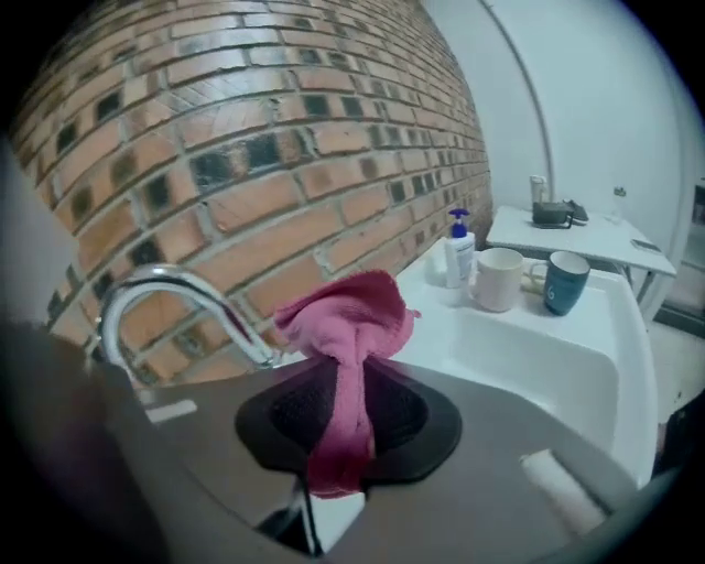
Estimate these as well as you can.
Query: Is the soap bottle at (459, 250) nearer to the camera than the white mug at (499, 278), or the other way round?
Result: It looks like the white mug is nearer.
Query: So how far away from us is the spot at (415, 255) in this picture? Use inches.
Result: Depth: 16 in.
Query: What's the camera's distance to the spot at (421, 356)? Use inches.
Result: Roughly 10 in.
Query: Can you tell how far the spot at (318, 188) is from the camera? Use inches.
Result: Somewhere near 9 in.
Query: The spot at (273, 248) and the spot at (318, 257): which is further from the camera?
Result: Farther: the spot at (318, 257)
